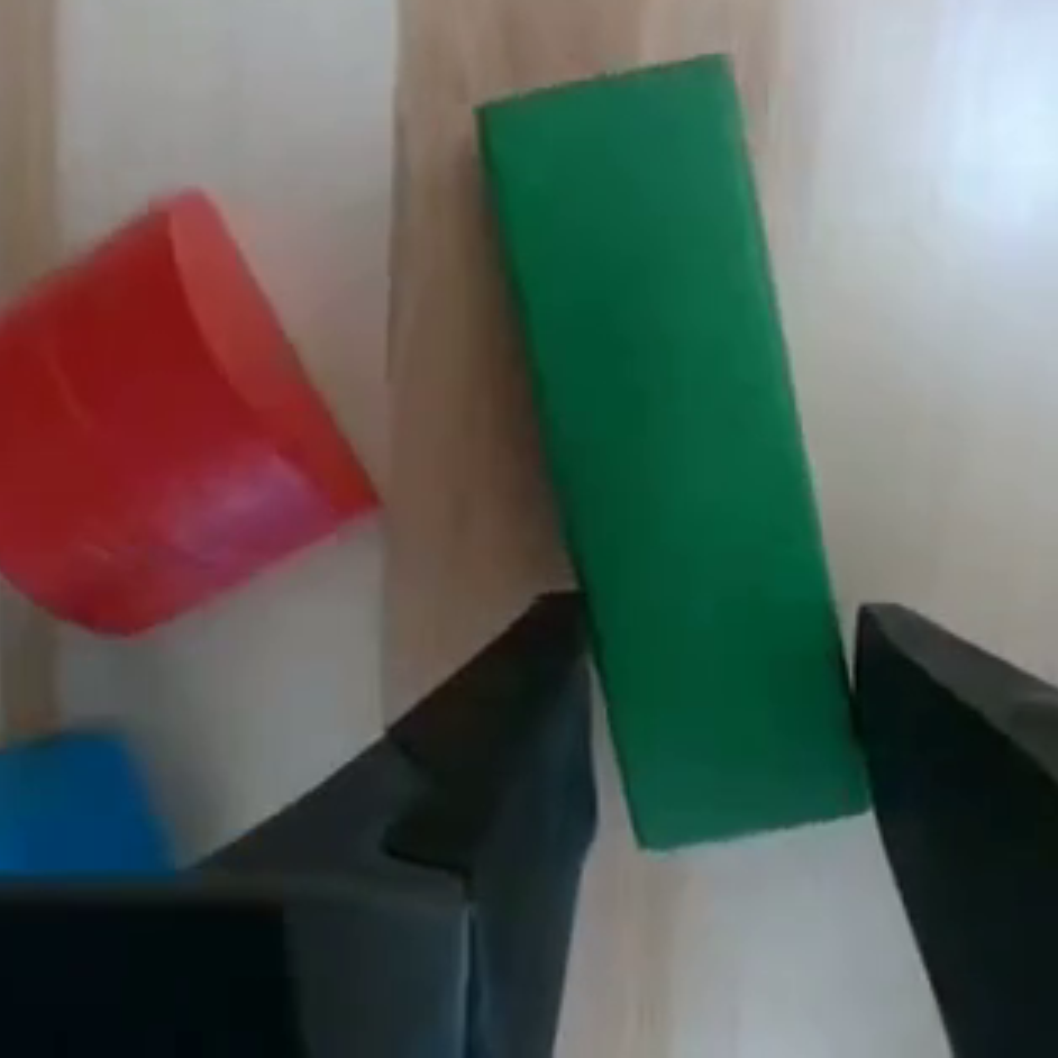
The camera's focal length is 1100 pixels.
From where this photo was taken, how far away is the blue block seen at (1, 806)? (in cm) Roughly is fine.
11
what is distance between the blue block seen at (1, 806) and the red cylinder seen at (136, 409)
(in cm) Roughly is fine.
4
check: width of the green bar seen at (658, 436) < 1 centimeter? Answer yes or no.
no
Find the distance between the red cylinder seen at (136, 409) and the camera. (in cm) Roughly is fine.
10
